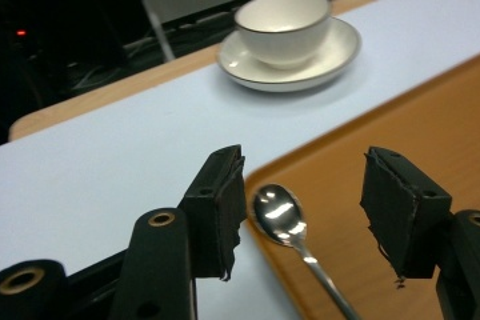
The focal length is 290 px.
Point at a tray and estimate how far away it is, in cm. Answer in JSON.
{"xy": [472, 124], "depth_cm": 27.7}
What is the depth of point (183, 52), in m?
1.822
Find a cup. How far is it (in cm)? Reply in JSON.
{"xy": [295, 30], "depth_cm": 30.3}
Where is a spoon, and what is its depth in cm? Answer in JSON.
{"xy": [278, 212], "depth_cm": 23.5}
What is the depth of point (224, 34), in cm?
193.9
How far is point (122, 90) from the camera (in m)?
0.442
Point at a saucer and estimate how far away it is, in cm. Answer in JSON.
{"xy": [286, 83], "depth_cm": 31.3}
